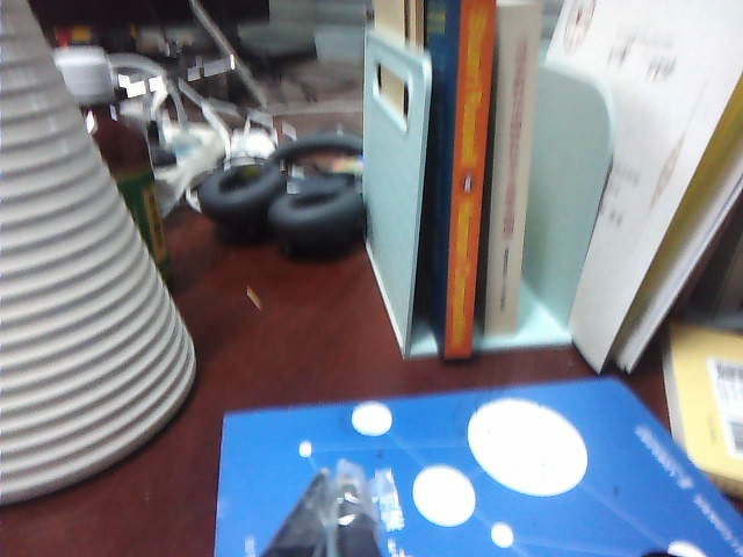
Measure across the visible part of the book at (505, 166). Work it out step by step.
Real size: about 2.3 cm
Edge pixels: (491, 166), (529, 168)
Size in the image = sqrt((529 - 491)^2 + (168 - 166)^2) = 38 px
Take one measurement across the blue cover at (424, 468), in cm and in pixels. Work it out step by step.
Real size: about 22.2 cm
Edge pixels: (221, 468), (694, 468)
Size in the image = 694 - 221 = 473 px
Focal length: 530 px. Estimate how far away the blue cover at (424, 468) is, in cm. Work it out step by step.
Distance from the camera = focal length * real size / size in the image = 530 * 22.2 / 473 = 24.9 cm
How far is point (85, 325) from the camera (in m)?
0.24
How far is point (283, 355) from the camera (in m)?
0.35
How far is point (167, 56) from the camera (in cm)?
99.9
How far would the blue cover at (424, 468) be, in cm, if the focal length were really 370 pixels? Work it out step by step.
Distance from the camera = focal length * real size / size in the image = 370 * 22.2 / 473 = 17.4 cm
